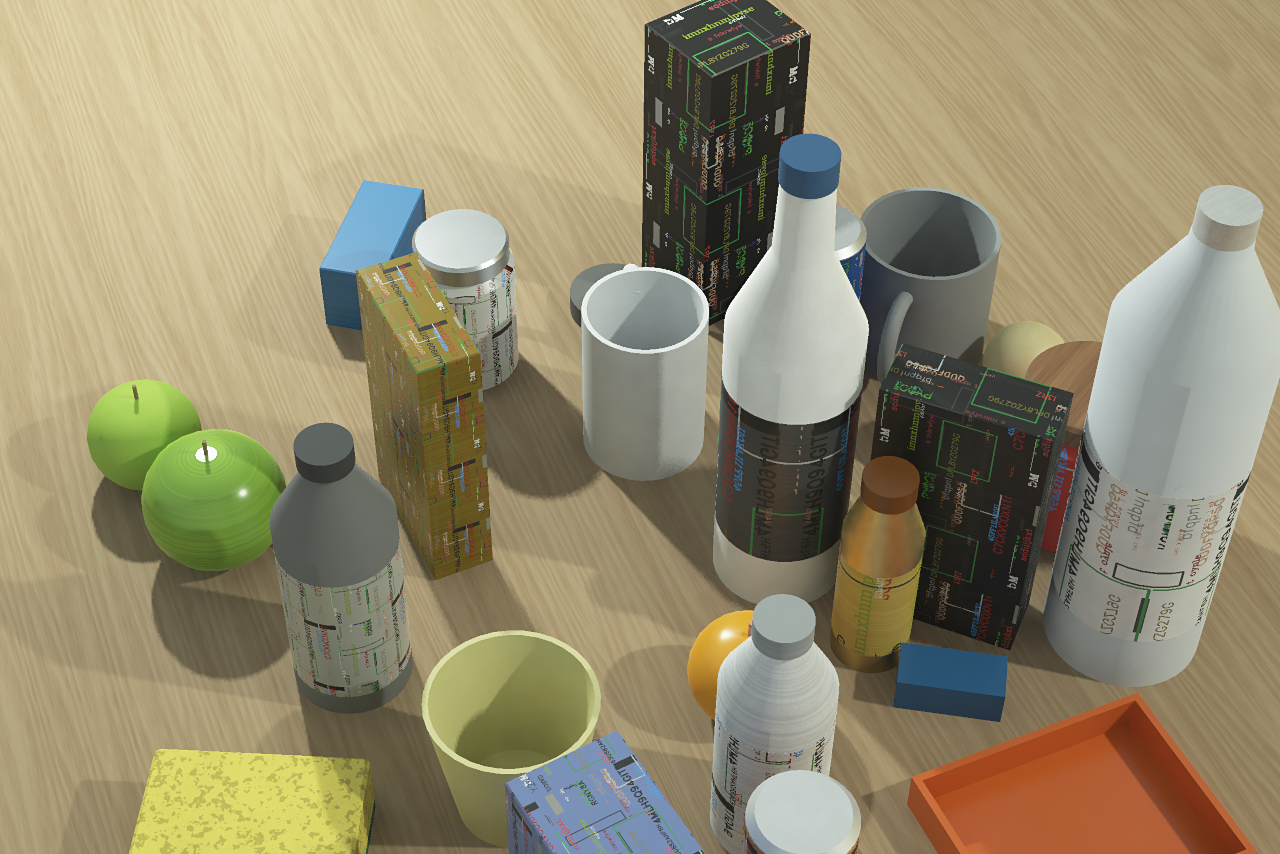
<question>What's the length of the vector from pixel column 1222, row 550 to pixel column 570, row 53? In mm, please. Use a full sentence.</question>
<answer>The direct distance between pixel column 1222, row 550 and pixel column 570, row 53 works out to 685 millimetres.</answer>
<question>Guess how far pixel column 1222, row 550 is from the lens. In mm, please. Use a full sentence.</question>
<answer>The camera is separated from pixel column 1222, row 550 by 1152 millimetres.</answer>
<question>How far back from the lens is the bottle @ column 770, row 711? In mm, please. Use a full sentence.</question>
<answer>The camera's distance to the bottle @ column 770, row 711 comes out to 1042 millimetres.</answer>
